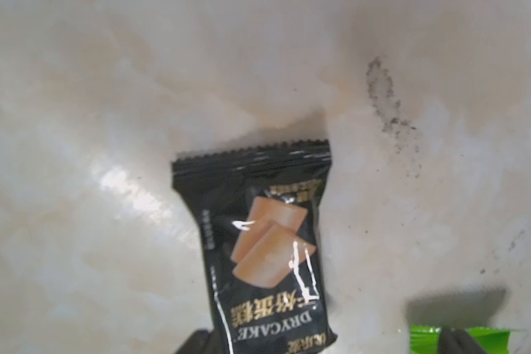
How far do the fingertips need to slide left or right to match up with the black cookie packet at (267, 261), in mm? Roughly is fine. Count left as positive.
18
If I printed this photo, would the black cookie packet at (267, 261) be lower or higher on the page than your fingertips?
higher
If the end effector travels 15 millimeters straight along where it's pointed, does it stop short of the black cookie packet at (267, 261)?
yes
